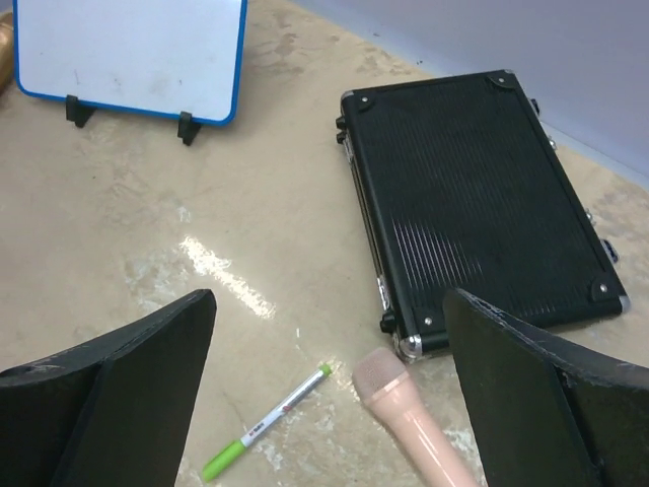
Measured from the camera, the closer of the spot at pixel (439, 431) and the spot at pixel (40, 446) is the spot at pixel (40, 446).
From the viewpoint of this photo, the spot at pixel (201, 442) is 0.36 meters away.
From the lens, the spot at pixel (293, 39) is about 0.57 meters away.
